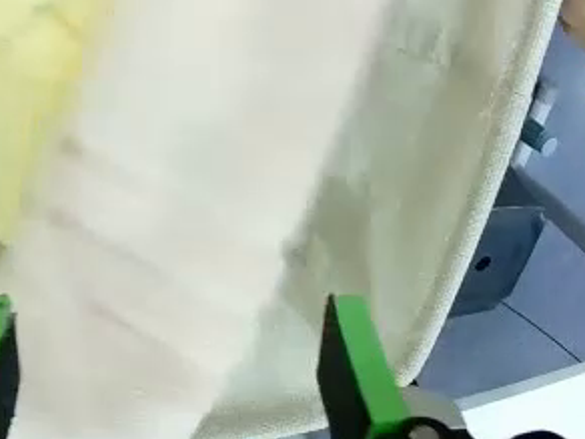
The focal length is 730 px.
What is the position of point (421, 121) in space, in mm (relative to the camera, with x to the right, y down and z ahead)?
(48, -35, 263)

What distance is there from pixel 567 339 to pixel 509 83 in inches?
90.72

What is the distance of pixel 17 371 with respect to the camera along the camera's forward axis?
13.4cm

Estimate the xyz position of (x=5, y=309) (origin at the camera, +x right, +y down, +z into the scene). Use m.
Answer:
(-0.055, 0.018, 0.132)

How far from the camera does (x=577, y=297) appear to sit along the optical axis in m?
2.251

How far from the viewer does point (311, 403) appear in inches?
11.09

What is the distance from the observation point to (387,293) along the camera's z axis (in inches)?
11.34

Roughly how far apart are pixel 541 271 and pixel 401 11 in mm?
2147

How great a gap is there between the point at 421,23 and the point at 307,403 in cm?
15.1

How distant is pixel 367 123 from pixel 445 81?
0.043 meters

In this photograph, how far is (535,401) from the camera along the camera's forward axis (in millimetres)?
699

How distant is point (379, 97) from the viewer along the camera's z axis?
0.913ft

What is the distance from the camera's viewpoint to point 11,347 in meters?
0.130

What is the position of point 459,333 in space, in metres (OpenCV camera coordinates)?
(0.528, 0.359, 2.219)

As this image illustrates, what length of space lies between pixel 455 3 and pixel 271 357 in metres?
0.151

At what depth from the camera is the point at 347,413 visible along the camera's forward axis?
0.128m

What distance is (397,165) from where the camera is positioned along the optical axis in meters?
0.276
